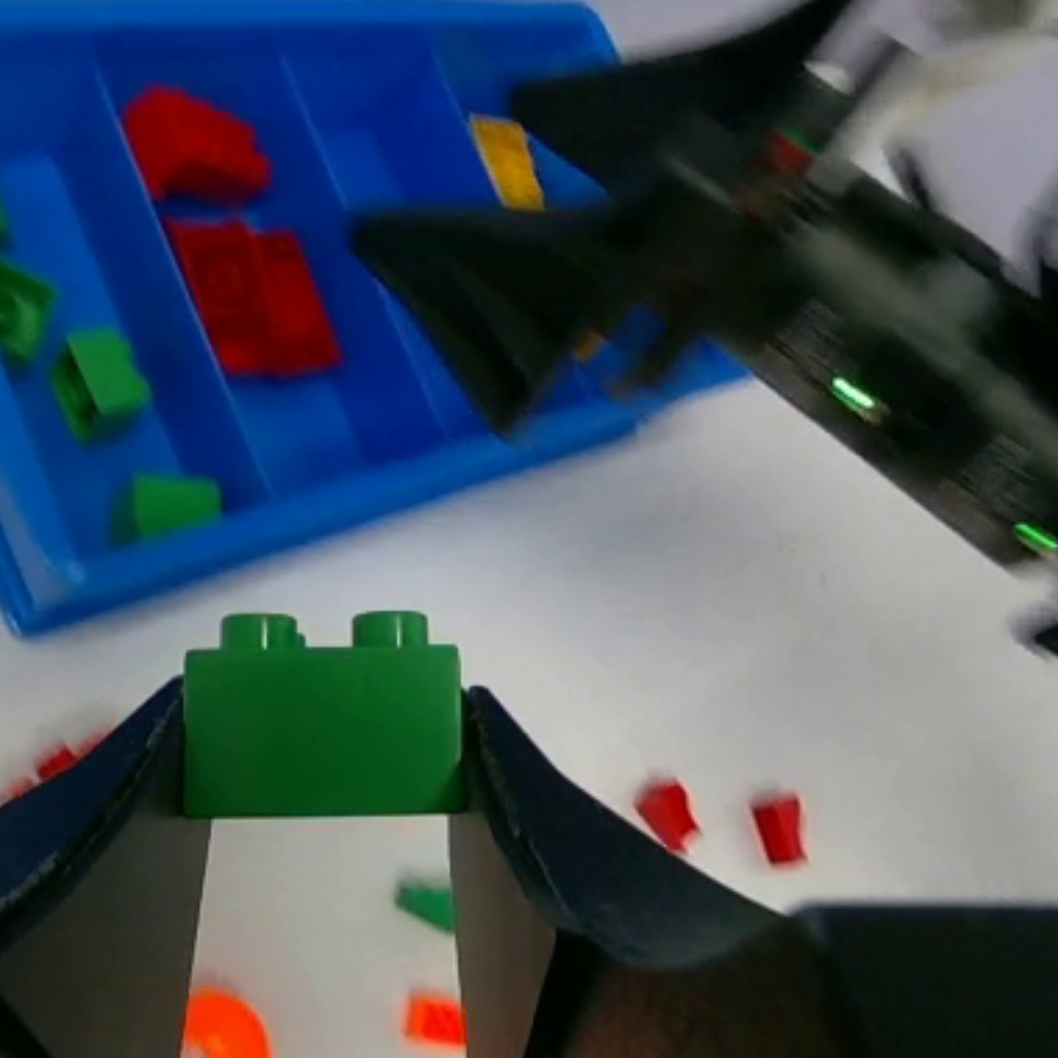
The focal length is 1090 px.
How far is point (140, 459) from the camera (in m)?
0.42
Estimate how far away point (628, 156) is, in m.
0.34
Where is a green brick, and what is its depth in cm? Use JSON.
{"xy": [301, 731], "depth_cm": 12.3}
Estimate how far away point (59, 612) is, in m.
0.38
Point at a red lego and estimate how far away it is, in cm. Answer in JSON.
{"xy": [195, 148], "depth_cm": 41.9}
